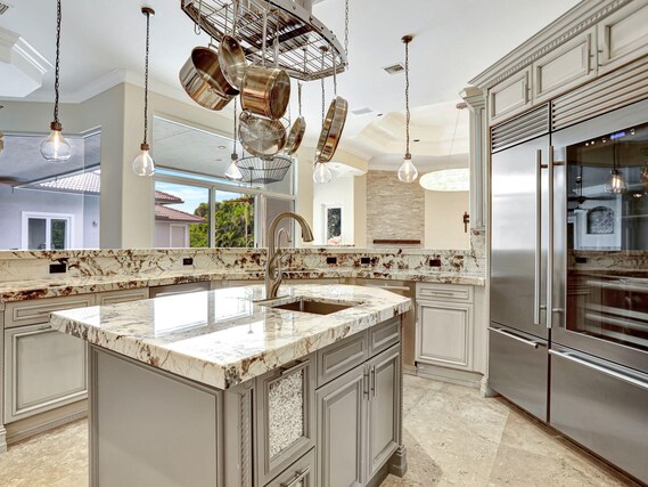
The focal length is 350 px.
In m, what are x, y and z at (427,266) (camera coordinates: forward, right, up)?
(3.54, 1.05, -0.23)

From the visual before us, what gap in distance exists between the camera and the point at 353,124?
5610mm

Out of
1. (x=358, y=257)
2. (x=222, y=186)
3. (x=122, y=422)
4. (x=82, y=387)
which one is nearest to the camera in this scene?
(x=122, y=422)

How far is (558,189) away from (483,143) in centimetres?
106

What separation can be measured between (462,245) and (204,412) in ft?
26.5

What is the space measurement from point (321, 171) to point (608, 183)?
8.05 ft

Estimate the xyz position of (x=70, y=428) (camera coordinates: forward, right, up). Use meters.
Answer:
(2.38, -1.66, -1.21)

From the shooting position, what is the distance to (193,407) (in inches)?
40.3

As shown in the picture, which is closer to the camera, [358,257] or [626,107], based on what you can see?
[626,107]

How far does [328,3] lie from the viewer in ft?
8.60

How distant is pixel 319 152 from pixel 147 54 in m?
2.51

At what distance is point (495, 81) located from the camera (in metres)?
2.68

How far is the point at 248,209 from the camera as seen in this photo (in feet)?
19.3

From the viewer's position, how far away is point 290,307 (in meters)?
1.86

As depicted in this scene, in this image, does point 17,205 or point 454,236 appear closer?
point 17,205

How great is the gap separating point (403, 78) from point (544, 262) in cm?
259

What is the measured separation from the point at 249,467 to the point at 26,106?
17.5 ft

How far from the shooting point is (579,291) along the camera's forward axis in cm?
205

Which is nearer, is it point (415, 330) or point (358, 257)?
point (415, 330)

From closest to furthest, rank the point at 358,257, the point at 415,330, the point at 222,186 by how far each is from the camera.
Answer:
the point at 415,330 < the point at 358,257 < the point at 222,186

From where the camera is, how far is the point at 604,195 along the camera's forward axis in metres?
1.91

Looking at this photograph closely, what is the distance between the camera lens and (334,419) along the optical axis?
4.33 feet

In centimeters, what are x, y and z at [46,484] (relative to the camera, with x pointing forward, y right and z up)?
(182, -138, -120)
